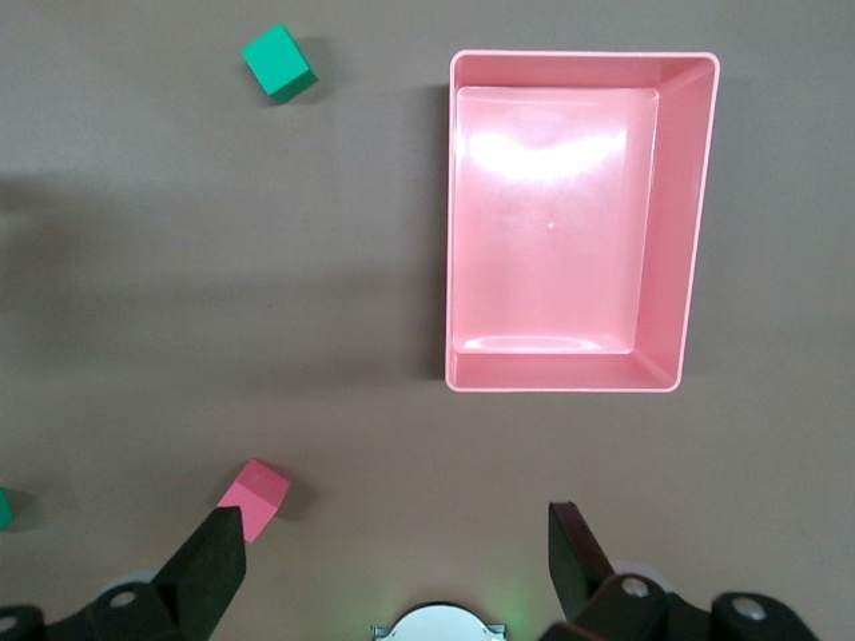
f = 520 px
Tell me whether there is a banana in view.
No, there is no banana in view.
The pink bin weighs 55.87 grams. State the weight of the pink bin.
The pink bin weighs 55.87 grams.
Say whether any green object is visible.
Yes, there is.
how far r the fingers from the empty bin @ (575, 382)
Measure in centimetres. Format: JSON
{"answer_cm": 42.2}
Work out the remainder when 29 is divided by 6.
The remainder is 5.
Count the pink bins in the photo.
There is one pink bin.
